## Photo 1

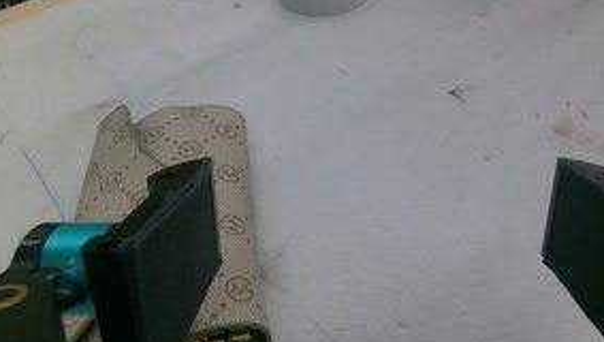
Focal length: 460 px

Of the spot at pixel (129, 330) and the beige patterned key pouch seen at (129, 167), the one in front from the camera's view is the spot at pixel (129, 330).
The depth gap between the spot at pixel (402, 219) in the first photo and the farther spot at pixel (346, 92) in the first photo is 5 cm.
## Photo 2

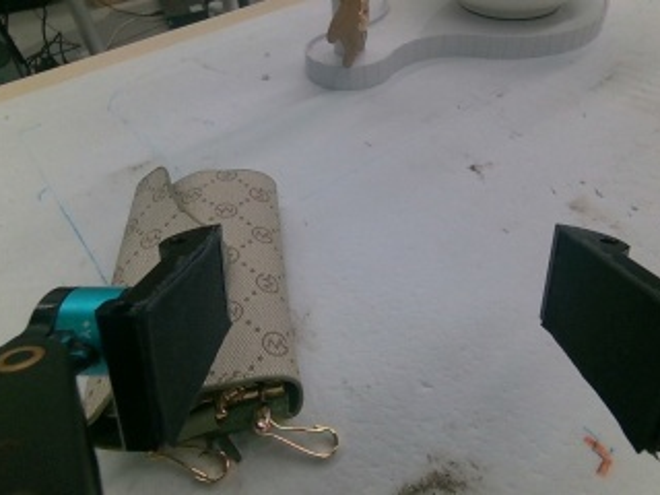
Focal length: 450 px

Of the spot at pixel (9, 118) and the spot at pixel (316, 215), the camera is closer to the spot at pixel (316, 215).
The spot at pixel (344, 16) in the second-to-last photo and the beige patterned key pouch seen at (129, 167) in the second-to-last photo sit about 17 cm from each other.
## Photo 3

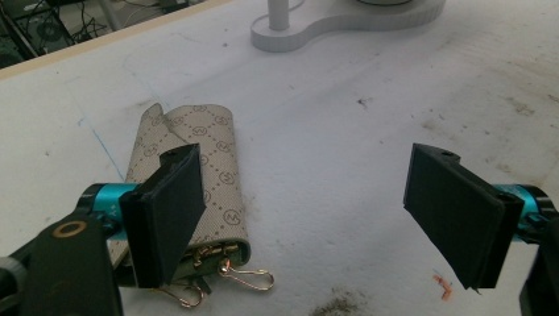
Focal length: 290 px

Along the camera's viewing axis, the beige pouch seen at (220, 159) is 16 cm out.
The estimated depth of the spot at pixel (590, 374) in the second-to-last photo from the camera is 9 cm.
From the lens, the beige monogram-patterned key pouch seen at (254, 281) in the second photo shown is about 16 cm away.
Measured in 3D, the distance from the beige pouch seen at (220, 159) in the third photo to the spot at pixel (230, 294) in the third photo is 7 cm.
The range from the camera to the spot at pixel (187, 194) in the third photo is 9 cm.
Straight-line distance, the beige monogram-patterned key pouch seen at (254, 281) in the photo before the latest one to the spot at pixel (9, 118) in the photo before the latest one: 24 cm.
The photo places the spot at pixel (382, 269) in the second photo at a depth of 19 cm.
